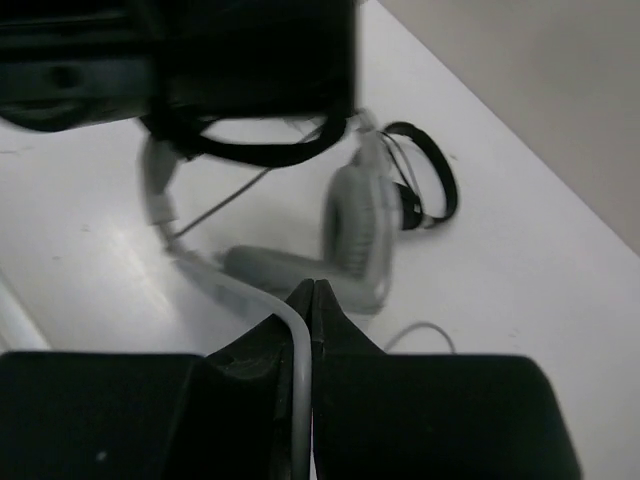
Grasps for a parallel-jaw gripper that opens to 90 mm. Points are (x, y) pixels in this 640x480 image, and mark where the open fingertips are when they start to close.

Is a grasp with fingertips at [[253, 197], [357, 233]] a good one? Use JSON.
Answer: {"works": false, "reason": "finger_hits_object"}

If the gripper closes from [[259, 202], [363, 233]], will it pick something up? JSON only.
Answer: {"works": false, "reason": "finger_hits_object"}

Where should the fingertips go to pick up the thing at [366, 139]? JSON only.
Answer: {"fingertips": [[311, 209], [411, 246]]}

